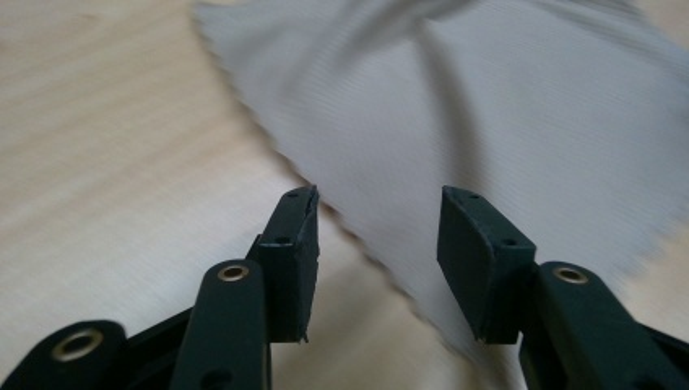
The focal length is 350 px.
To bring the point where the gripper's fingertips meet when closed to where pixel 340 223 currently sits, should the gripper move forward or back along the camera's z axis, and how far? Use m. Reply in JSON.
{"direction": "forward", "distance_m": 0.025}

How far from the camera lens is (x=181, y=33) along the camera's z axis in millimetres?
180

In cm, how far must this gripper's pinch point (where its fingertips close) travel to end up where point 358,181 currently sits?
3.7

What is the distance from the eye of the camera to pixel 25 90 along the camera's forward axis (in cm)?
15.6

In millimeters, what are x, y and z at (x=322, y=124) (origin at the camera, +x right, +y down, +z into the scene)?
(-10, -32, 160)

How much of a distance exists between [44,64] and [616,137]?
0.28 meters

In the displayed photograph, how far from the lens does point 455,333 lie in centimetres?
12.3

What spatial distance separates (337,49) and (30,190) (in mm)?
147

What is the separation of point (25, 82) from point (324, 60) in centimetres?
13.6

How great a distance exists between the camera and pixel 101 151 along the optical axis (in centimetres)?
14.5

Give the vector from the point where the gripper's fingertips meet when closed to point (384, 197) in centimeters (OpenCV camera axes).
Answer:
(0.7, -0.7, 3.2)

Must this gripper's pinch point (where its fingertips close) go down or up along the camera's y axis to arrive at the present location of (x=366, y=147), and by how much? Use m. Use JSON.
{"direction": "up", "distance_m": 0.029}

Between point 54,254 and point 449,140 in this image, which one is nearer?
point 54,254

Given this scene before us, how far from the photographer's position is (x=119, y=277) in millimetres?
123

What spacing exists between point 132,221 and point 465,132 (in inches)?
5.73

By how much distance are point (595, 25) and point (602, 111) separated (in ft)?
0.23

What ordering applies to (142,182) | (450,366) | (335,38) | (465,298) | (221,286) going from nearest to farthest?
(221,286) < (465,298) < (450,366) < (142,182) < (335,38)

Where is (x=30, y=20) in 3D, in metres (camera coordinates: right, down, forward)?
(-0.158, -0.088, 0.176)

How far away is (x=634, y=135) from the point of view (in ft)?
0.56

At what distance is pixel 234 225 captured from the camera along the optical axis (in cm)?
13.5

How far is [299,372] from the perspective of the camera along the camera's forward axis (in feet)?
0.37

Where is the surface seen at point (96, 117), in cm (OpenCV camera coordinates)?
(-10.8, -3.4, 15.2)

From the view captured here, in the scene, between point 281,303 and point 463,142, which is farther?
point 463,142

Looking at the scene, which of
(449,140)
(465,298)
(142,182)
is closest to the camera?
(465,298)

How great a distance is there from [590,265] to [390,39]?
0.468ft

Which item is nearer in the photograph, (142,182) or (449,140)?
(142,182)

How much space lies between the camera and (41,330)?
11.3cm
